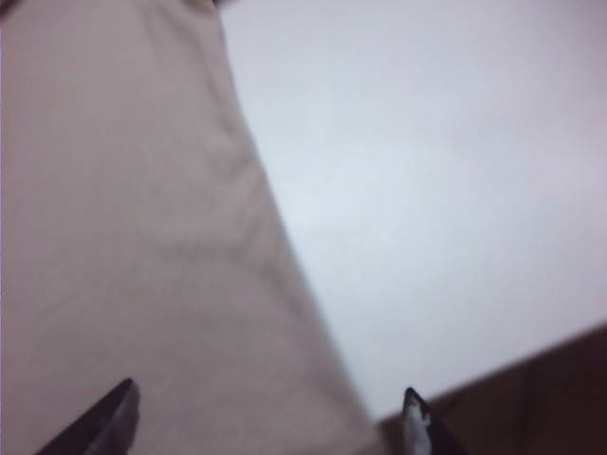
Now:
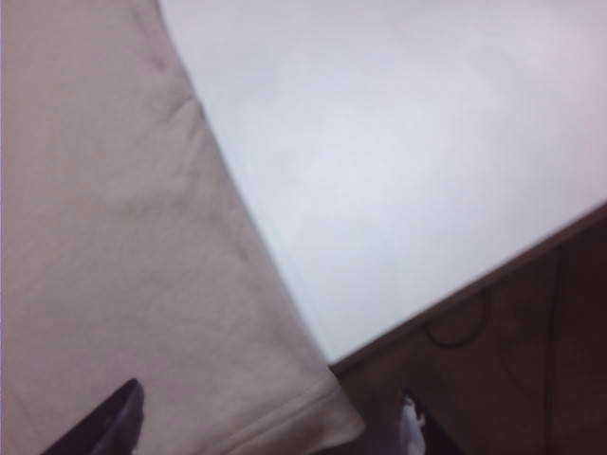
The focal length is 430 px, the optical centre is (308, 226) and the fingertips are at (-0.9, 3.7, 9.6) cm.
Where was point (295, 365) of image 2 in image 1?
[340, 418]
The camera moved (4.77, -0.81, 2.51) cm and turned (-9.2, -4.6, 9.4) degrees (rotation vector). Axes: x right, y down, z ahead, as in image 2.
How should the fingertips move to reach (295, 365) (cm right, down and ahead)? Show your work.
In image 1: (340, 418)
Lens distortion: small
With the camera's turn undone = (340, 418) rotated by (9.2, 4.6, -9.4) degrees = (396, 332)
Parallax in x = 396 − 295 = 101 px
Pixels from centre = 396 − 308 = 88 px
Depth = (focal length × move right − pixels from centre × move ahead) / parallax = (430 × 4.77 − 88 × 2.51) / 101 = (2051.1 − 220.88) / 101 = 1830.22 / 101 = 18.1 cm
Right of the camera = (x − centre x) × depth / focal length = (295 − 308) × 18.1 / 430 = -0.5 cm
Down from the camera = (y − centre y) × depth / focal length = (365 − 226) × 18.1 / 430 = 5.9 cm
Offset = (right, down, depth) − fingertips = (-0.5, 5.9, 18.1) − (-0.9, 3.7, 9.6) = (0.4, 2.2, 8.5) cm
Between the fingers? no
